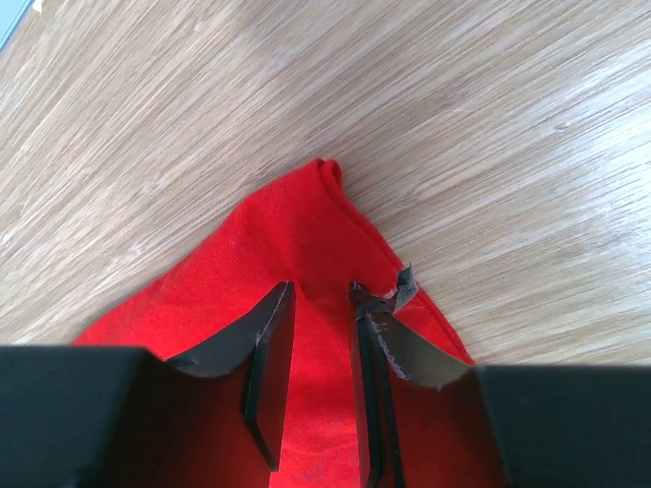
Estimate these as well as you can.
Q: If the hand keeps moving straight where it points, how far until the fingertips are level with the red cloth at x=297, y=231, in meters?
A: 0.016 meters.
